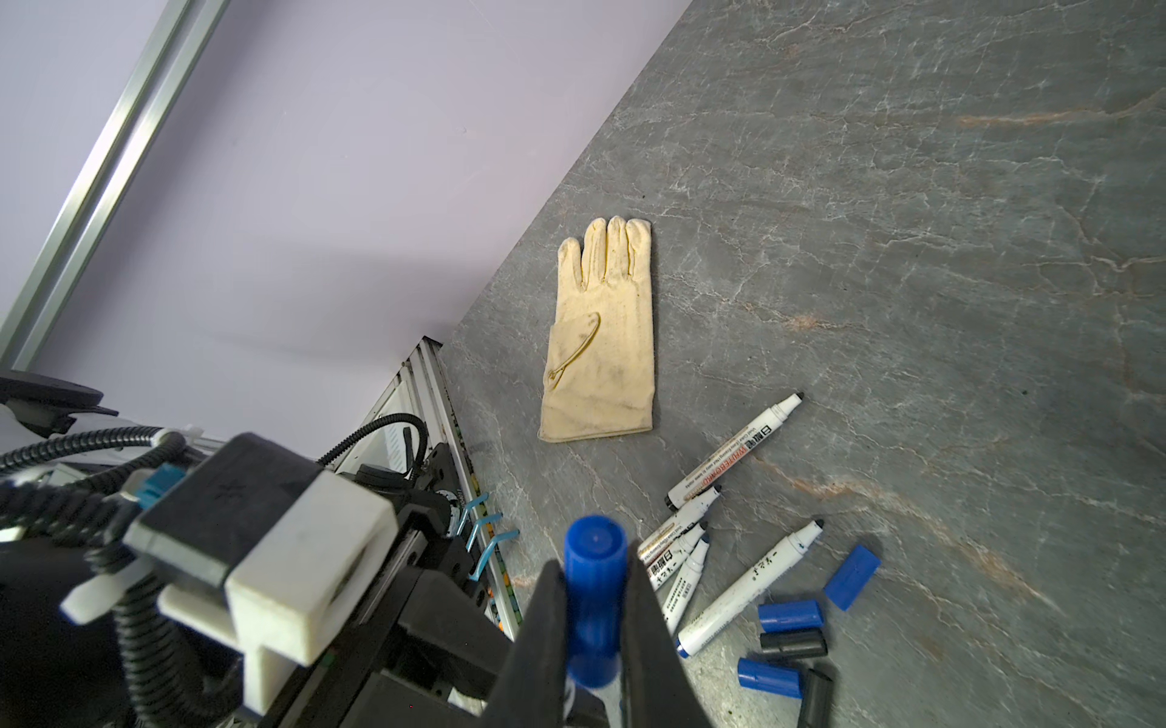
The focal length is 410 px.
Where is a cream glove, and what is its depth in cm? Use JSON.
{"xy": [601, 365], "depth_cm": 41.0}
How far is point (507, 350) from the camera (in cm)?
53.0
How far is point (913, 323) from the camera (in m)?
0.262
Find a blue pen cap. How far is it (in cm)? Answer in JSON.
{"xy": [759, 676], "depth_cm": 23.8}
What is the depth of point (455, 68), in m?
0.504
